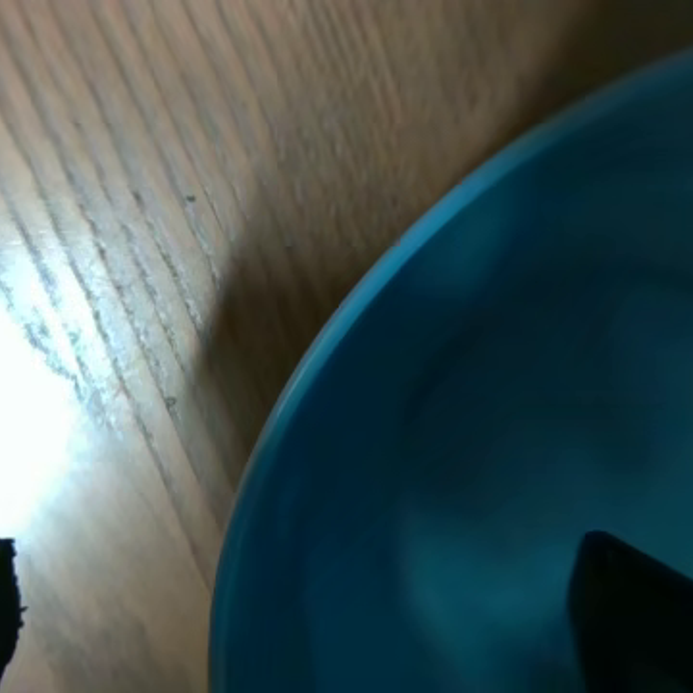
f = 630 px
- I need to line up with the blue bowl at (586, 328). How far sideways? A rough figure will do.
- The side offset from the fingertips to the blue bowl at (586, 328) works out to 69 mm right.
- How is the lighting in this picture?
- It is uneven, with a bright glare at the left edge and darker areas on the right.
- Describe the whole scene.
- A round blue bowl or dish, cut off by the frame, fills much of the right side and casts a shadow on a brown wooden surface with visible grain. A bright patch of light reflects off the wood at the left. Dark shapes at the lower left and lower right edges are probably the gripper's fingers.
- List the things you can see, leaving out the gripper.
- a blue bowl or dish, a wooden surface
